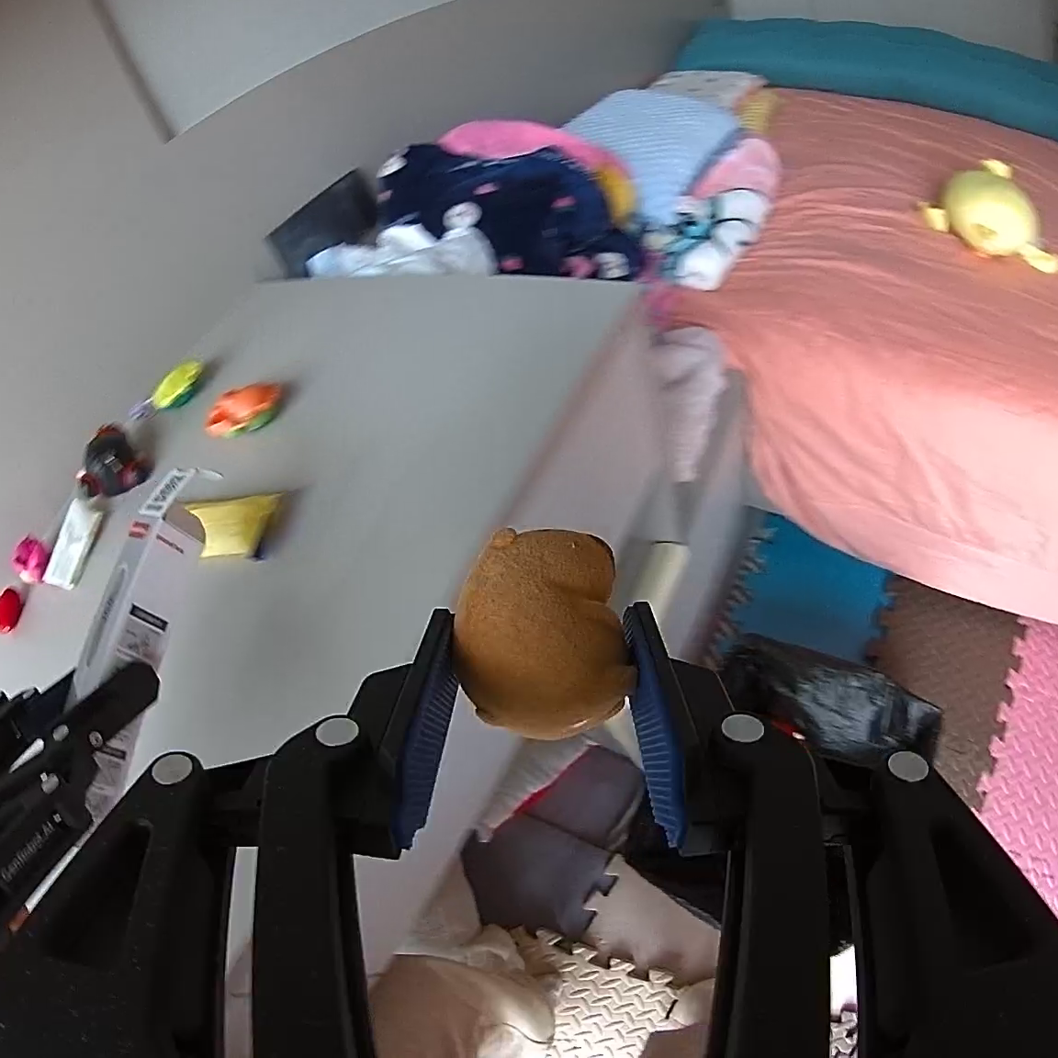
The brown bear-shaped bun near x=545, y=666 — how wide is it in reality (mm)? Looks like 34 millimetres.
What is the distance between the camera and the black trash bag near x=850, y=712 (mm)? The camera is 622 millimetres from the black trash bag near x=850, y=712.
distance camera the brown bear-shaped bun near x=545, y=666
Report lengths in mm. Estimated at 103 millimetres.
Estimate depth: the yellow plush toy near x=984, y=206. Report lengths in mm. Depth: 617 millimetres.
